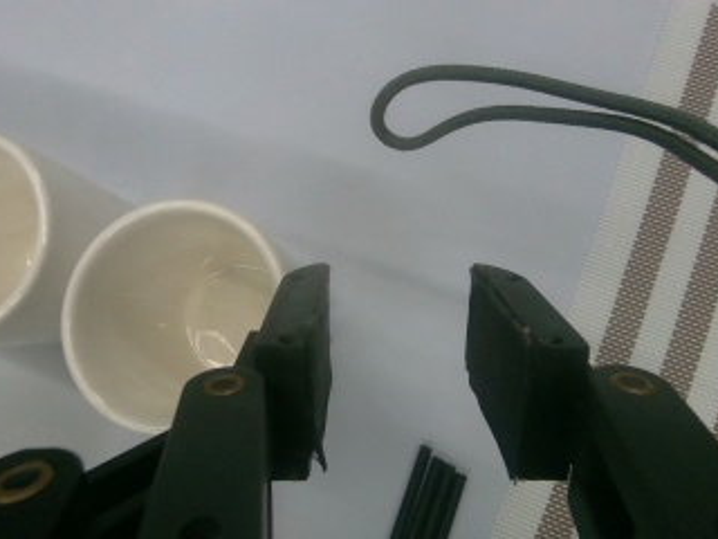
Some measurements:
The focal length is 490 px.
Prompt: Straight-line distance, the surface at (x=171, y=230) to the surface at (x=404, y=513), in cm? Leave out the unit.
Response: 12.8

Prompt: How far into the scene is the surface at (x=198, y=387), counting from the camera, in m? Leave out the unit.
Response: 0.069

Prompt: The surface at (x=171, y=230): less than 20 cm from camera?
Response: yes

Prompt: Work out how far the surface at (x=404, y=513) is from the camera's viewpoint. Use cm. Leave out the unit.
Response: 17.7

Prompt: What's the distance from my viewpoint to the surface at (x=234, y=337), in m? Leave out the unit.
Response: 0.194

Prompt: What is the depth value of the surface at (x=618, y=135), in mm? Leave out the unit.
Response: 190

